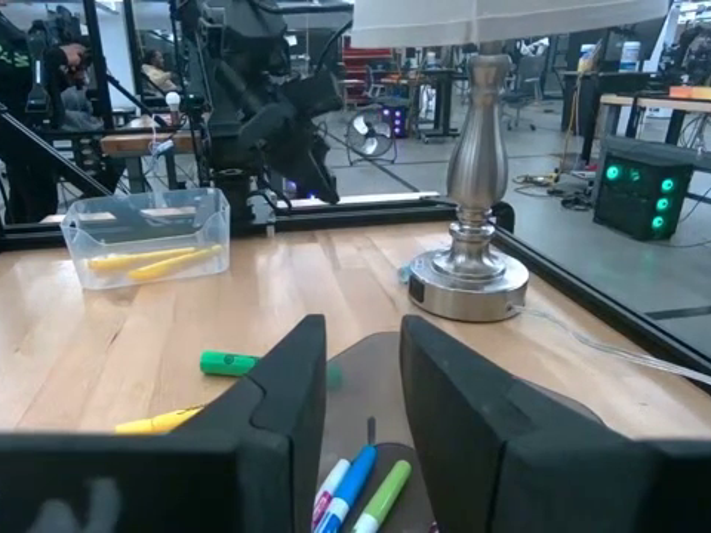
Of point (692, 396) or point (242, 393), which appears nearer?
point (242, 393)

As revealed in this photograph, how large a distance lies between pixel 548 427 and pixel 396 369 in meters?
0.333

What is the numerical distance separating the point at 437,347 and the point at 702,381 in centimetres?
41.8

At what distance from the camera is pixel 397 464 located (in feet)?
1.005

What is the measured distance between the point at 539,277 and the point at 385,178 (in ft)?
10.318

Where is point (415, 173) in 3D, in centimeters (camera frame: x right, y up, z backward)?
(45.7, 72.1, -382.6)

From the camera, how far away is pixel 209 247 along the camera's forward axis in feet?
1.996

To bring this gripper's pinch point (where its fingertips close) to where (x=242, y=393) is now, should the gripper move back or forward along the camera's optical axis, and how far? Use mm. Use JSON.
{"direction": "back", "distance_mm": 40}

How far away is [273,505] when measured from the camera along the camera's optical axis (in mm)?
49

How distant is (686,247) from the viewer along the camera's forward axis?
3.121m

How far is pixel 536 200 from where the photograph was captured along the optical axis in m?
4.094

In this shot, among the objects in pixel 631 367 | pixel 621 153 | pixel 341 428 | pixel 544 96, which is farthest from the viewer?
pixel 544 96

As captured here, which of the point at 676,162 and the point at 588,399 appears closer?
the point at 588,399

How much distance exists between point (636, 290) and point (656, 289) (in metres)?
0.117

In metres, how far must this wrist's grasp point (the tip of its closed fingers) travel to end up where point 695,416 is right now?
0.368

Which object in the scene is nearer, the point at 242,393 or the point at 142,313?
the point at 242,393

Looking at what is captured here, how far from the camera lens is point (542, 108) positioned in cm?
518.5

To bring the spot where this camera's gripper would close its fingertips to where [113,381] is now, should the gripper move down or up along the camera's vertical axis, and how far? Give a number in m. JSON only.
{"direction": "down", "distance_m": 0.081}

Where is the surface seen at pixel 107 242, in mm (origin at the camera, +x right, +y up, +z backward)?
(-335, 33, -624)

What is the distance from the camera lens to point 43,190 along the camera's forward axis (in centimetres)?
79.0

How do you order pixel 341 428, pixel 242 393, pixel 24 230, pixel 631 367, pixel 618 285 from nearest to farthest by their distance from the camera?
pixel 242 393 → pixel 341 428 → pixel 631 367 → pixel 24 230 → pixel 618 285

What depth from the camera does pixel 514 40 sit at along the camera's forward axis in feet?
1.214

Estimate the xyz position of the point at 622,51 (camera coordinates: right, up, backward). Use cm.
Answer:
(201.9, 163.6, -382.9)

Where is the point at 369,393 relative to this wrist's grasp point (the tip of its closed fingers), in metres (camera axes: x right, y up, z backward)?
(0.009, -0.077, -0.259)

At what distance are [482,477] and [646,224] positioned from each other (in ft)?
12.145

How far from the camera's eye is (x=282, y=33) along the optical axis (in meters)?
0.492

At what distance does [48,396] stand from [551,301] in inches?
19.91
